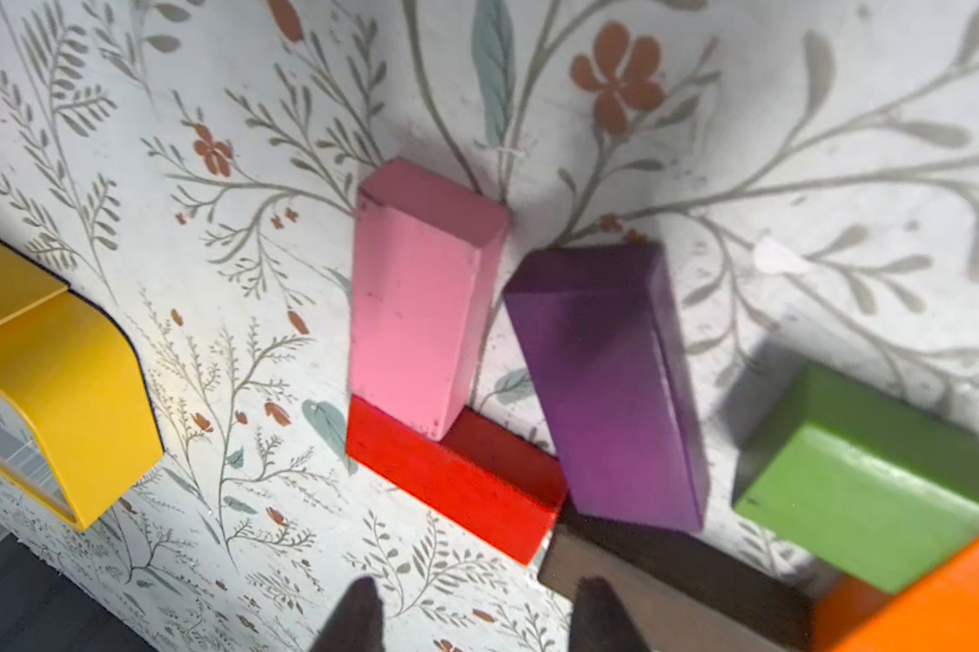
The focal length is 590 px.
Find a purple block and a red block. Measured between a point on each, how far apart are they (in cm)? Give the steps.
Purple block: at (590, 300), depth: about 10.4 cm
Red block: at (479, 474), depth: about 14.9 cm
Offset in the image plane: about 4.8 cm
Depth offset = 14.9 - 10.4 = 4.5 cm
Straight-line distance = sqrt(offset in the image plane^2 + depth offset^2) = sqrt(4.8^2 + 4.5^2) = 6.6 cm
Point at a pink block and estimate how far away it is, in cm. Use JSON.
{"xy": [427, 228], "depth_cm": 11.2}
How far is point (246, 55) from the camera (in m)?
0.131
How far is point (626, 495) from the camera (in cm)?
12.8
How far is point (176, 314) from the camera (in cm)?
20.7
